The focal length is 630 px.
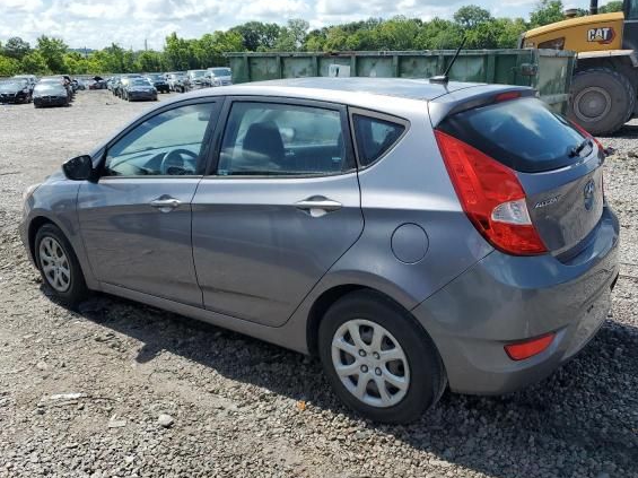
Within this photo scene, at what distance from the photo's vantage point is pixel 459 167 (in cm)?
285

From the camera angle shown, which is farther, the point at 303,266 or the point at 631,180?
the point at 631,180

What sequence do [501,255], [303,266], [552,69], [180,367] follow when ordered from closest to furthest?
[501,255] → [303,266] → [180,367] → [552,69]

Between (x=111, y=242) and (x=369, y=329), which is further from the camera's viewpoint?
(x=111, y=242)

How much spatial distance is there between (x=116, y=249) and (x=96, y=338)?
0.65 m

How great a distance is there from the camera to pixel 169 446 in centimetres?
312

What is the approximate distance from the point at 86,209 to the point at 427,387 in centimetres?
273

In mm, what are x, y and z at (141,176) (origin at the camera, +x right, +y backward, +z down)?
(-1158, -4126, -405)

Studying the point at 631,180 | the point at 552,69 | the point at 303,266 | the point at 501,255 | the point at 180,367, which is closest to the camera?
the point at 501,255

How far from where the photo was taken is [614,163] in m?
10.0

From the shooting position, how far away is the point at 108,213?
4238mm

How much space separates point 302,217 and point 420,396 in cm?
106

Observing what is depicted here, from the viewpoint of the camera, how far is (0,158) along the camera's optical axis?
13599 mm

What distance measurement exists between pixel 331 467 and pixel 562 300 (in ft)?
4.33

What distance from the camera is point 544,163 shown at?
10.0ft

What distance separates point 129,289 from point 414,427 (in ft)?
7.28

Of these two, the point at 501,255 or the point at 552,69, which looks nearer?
the point at 501,255

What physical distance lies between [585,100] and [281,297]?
39.3 feet

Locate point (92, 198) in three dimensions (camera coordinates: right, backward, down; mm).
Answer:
(-1568, -4366, -281)

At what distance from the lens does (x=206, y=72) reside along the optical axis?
150 feet

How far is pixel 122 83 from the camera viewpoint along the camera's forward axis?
1743 inches

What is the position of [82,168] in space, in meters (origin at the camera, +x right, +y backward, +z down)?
(-1.63, -4.36, -0.48)

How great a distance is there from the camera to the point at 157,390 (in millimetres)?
3659
